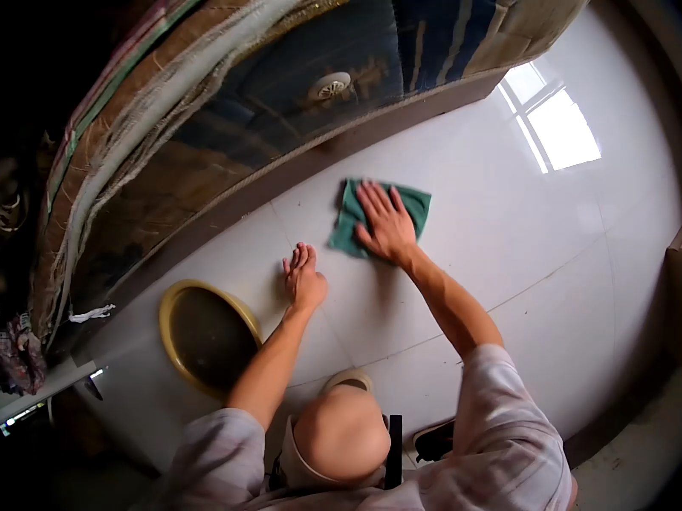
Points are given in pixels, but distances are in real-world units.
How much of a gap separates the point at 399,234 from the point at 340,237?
0.430 ft

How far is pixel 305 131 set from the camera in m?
0.256

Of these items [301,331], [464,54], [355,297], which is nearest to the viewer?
[464,54]

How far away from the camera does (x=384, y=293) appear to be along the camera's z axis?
0.567 metres

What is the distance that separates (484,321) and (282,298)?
0.453 meters

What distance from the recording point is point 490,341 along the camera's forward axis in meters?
0.330

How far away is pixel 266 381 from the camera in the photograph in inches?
13.35

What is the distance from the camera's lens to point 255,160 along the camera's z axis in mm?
274

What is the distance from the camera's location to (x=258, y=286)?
0.632 meters

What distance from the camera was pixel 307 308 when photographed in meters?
0.477

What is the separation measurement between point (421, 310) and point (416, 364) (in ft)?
0.480

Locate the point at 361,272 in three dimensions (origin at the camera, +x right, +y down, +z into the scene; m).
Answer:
(0.044, 0.036, 0.570)

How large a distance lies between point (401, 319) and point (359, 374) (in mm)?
177

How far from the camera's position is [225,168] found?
25.3 cm

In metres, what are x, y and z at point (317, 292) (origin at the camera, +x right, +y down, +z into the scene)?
(-0.046, 0.072, 0.505)

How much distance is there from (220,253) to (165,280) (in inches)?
10.20

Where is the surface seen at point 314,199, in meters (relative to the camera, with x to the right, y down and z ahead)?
(-0.059, -0.125, 0.576)

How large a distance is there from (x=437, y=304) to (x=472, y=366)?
0.433ft

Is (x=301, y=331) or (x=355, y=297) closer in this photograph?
(x=301, y=331)

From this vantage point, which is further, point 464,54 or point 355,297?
point 355,297

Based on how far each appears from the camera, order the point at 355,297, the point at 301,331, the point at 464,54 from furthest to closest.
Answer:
the point at 355,297, the point at 301,331, the point at 464,54

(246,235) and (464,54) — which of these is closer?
(464,54)

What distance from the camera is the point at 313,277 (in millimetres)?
513
